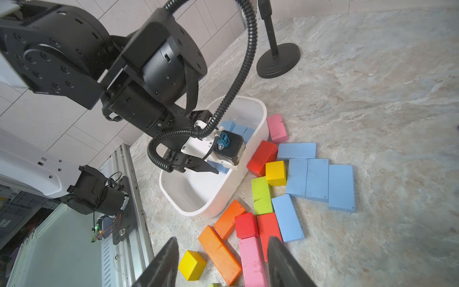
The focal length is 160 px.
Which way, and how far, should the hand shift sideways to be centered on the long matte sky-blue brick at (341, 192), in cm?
Right 16.5 centimeters
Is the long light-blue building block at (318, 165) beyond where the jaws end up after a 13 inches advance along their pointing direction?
No
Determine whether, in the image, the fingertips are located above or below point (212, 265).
Above
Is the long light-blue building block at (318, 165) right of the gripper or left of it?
Right
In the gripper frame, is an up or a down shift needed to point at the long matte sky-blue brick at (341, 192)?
Down
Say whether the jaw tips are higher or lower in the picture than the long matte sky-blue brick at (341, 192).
Lower
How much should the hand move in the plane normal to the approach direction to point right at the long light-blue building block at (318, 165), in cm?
Right 15.1 centimeters / down 4.6 centimeters
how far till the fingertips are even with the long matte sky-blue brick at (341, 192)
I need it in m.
0.116 meters
